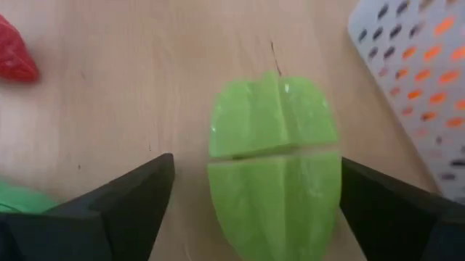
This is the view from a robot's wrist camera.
If someone pokes the left side of the light green ribbed toy fruit at x=277, y=191 from the camera's perspective, does it slide farther or closer with respect to the strawberry at x=18, y=68?
a. farther b. closer
-> a.
Sweeping your gaze up the frame from its lower edge, which would you notice first, the strawberry at x=18, y=68 or the light green ribbed toy fruit at x=277, y=191?
a. the light green ribbed toy fruit b. the strawberry
-> a.
Which way should I push the light green ribbed toy fruit at x=277, y=191 to get it closer to the strawberry at x=18, y=68: right or left, from the camera's view?
a. left b. right
-> a.
